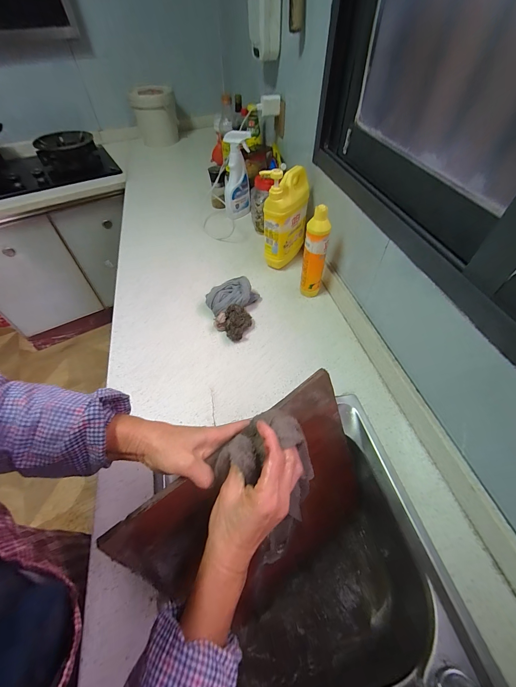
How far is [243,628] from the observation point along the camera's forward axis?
47.7cm

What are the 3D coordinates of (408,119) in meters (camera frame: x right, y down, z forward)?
(0.280, -0.416, 0.520)

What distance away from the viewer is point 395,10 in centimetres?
51.3

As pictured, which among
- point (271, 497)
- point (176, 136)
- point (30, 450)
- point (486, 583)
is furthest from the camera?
point (176, 136)

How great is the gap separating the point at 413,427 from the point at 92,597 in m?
0.577

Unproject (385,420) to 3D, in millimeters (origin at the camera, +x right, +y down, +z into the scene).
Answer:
(248, 150, 546)

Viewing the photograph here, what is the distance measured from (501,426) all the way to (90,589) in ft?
2.033

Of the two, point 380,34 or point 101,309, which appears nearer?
point 380,34

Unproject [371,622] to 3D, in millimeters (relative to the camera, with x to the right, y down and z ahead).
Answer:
(192, 472, 473)

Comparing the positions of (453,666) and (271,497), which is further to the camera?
(453,666)

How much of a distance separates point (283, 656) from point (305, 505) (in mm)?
237

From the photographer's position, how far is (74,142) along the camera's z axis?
124.7 cm

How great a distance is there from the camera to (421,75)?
1.662 ft

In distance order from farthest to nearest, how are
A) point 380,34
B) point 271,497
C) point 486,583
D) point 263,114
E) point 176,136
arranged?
point 176,136 → point 263,114 → point 380,34 → point 486,583 → point 271,497

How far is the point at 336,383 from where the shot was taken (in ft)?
1.962

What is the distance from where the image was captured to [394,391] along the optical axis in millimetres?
582

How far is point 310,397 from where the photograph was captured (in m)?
0.377

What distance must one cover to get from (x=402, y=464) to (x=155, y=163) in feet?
6.097

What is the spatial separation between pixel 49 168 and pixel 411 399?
1731 millimetres

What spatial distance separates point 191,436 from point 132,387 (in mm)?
333

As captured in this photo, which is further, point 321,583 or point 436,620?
point 321,583

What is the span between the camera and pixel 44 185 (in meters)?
1.150

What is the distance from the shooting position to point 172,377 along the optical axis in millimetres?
609
